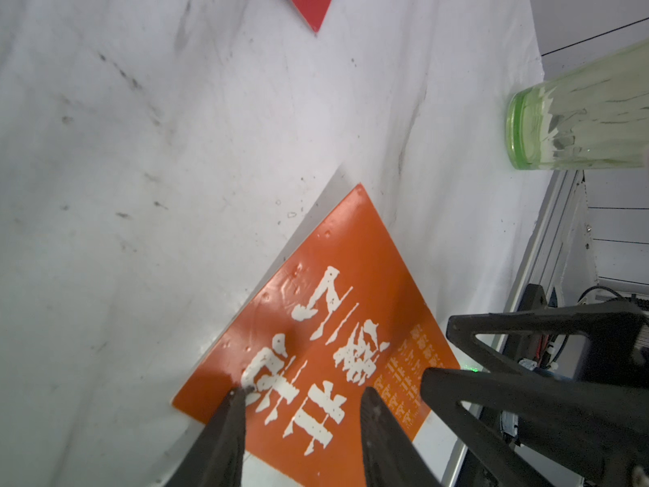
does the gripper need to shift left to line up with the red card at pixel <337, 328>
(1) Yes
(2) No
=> 2
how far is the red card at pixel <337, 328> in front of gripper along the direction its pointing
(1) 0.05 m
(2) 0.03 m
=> 2
